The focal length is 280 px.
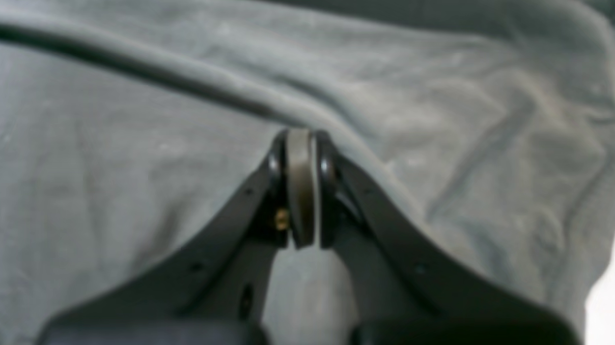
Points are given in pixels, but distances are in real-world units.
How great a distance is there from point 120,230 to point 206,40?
0.117 meters

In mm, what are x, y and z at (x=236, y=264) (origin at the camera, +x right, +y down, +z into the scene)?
(-16, 21, 63)

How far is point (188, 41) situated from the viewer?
0.162 m

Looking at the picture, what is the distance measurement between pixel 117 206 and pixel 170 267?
0.400ft

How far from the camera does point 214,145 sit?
6.24 inches

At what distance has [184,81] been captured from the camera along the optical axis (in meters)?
0.159

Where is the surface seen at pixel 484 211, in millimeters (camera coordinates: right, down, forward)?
(99, 22, 153)

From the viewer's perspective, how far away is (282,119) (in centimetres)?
16.1

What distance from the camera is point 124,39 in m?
0.155

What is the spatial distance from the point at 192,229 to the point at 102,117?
0.264ft

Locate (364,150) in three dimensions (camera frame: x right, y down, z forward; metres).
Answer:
(0.032, -0.012, 0.157)

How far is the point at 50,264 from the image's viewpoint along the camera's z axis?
0.153 m

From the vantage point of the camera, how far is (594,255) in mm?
153

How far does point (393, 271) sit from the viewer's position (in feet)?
0.192

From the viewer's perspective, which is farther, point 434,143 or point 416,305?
point 434,143

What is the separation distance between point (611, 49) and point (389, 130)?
0.447 feet

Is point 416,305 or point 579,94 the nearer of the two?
point 416,305

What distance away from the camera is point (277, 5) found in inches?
6.36

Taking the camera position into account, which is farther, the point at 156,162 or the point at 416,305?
the point at 156,162

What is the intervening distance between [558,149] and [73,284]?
0.282 meters

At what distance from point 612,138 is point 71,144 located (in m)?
0.306
